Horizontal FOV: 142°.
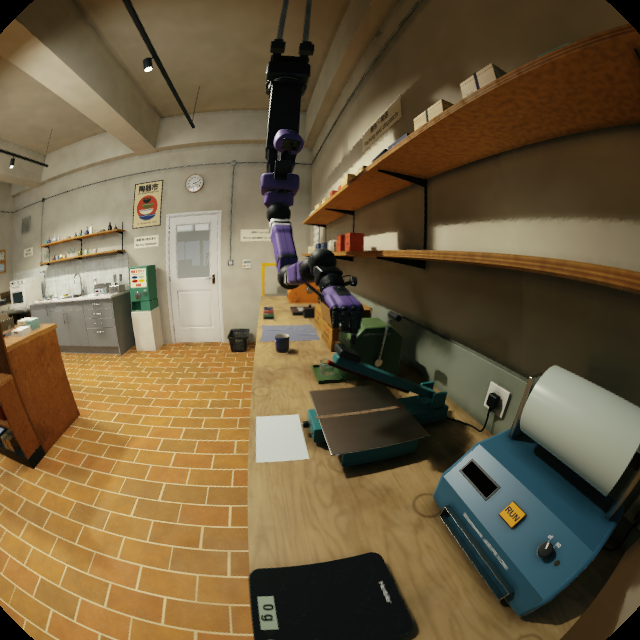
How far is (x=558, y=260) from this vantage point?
0.254 m

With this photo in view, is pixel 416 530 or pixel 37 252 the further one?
pixel 37 252

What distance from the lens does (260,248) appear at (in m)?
3.676

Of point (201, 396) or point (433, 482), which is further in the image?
point (201, 396)

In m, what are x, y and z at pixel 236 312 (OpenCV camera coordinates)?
(-1.282, -0.115, 3.832)

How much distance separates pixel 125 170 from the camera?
2850mm

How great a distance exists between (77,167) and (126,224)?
1650 mm

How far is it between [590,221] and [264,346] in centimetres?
140.5

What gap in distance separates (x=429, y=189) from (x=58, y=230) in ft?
18.255

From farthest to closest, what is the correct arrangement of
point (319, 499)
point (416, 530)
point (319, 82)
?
point (319, 82), point (319, 499), point (416, 530)

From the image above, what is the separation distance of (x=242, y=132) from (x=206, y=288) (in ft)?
8.066

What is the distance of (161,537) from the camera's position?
827mm

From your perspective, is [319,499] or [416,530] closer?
[416,530]

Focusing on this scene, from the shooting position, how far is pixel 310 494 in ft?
1.503

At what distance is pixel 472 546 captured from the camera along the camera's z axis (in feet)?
0.873

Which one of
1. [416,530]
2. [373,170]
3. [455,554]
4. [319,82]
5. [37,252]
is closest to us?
[455,554]

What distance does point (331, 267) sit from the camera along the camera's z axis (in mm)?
671

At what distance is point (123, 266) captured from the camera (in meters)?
3.241

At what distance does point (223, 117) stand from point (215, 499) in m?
4.533

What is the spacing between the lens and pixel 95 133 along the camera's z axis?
2313 millimetres

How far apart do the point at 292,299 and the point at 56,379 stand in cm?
242.5

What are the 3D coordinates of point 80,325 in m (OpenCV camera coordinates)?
(-3.674, 0.084, 2.763)

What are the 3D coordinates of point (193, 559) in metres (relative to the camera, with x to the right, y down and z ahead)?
(-0.614, 1.162, 0.759)
